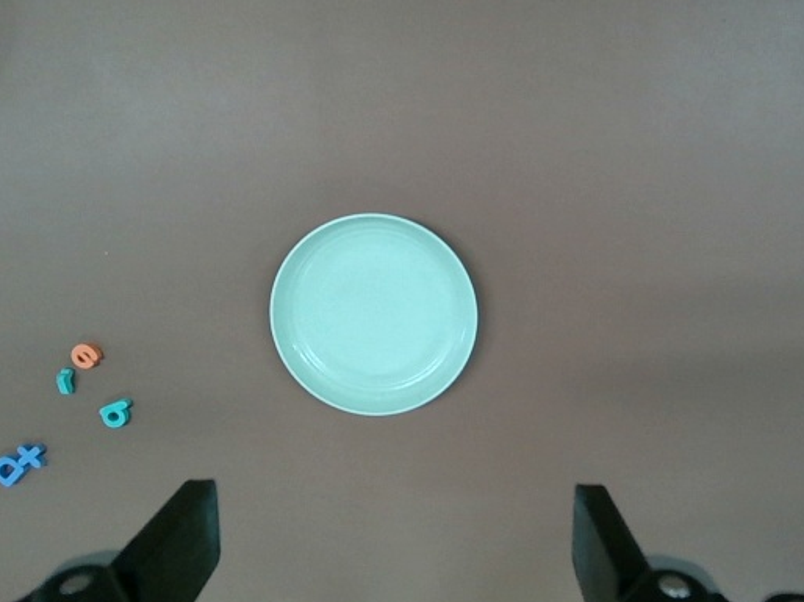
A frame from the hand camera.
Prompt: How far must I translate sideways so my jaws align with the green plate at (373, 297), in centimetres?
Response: Left 5.3 cm.

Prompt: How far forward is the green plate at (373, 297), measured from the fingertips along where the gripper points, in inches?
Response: ~17.1 in.

